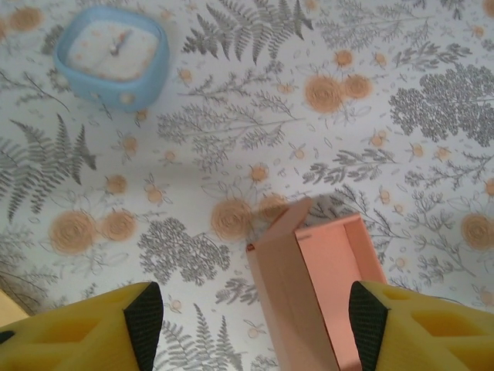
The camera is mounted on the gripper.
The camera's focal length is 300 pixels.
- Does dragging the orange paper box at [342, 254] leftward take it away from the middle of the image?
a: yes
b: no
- b: no
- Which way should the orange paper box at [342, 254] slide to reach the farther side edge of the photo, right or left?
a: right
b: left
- b: left
